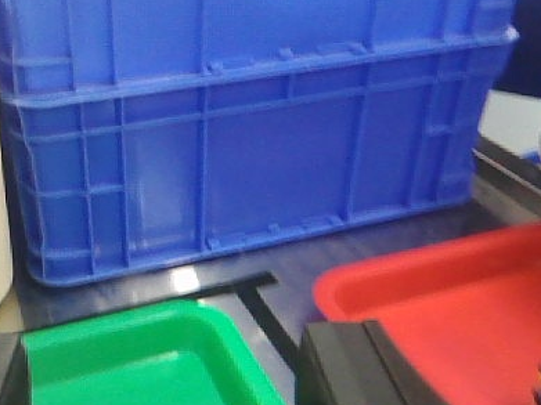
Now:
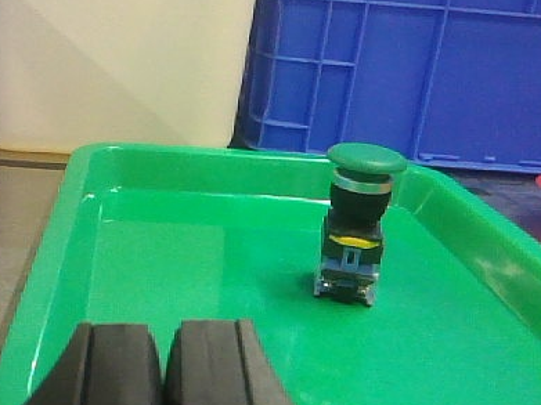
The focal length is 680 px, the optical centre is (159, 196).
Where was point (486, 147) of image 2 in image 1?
[269, 219]
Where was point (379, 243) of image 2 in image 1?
out of view
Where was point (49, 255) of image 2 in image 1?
out of view
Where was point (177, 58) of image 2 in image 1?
out of view
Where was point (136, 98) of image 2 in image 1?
out of view
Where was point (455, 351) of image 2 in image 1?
out of view
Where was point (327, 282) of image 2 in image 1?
out of view
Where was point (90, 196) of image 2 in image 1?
out of view
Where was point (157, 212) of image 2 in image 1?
out of view
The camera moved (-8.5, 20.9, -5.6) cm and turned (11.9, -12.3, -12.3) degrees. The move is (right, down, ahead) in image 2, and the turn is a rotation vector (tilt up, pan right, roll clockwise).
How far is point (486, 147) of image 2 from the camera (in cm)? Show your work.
In image 1: (269, 219)
Lens distortion: small
With the camera's turn undone = (269, 219) rotated by (-11.9, 12.3, 12.3) degrees = (408, 411)
Disparity in y = 411 - 147 = 264 px
Pixels from centre = 411 - 196 = 215 px
Depth = (focal length × move down - pixels from centre × move ahead) / disparity = (680 × 20.9 - 215 × (-5.6)) / 264 = (14212 - (-1204)) / 264 = 15416 / 264 = 58.4 cm
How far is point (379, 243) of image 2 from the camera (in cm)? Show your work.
In image 1: out of view, so can't triangulate
Depth by eye ≈ 32.8 cm
